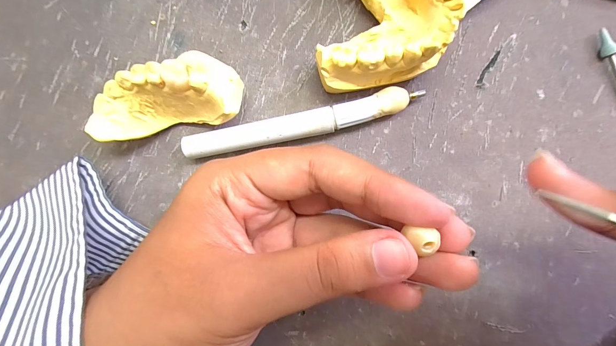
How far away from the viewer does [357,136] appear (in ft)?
0.486

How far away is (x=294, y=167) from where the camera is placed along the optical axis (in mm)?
101

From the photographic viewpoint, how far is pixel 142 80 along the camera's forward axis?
0.131 m

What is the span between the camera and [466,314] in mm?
144

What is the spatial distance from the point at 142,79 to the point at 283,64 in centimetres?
6.4

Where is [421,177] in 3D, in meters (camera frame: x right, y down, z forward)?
(0.054, 0.002, 0.145)

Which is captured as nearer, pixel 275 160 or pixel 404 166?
pixel 275 160

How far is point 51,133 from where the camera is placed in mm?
162

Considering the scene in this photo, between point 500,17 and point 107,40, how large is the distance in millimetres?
195

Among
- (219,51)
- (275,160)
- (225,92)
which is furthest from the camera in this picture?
(219,51)

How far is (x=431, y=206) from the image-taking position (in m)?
0.085

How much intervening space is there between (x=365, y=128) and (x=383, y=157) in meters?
0.016

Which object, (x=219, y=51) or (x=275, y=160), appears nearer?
(x=275, y=160)

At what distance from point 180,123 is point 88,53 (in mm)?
64

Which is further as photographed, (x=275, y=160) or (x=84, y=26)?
(x=84, y=26)

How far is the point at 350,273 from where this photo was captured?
0.290ft

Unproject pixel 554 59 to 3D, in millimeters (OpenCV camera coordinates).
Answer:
(113, -52, 141)

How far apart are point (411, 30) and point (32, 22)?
0.643ft

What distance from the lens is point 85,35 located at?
0.159 metres

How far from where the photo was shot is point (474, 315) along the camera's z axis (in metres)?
0.143

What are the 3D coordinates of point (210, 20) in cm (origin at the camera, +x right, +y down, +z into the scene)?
(-4.9, -7.8, 15.4)

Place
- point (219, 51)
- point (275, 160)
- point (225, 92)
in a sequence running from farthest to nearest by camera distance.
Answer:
1. point (219, 51)
2. point (225, 92)
3. point (275, 160)

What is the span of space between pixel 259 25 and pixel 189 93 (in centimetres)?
5.1
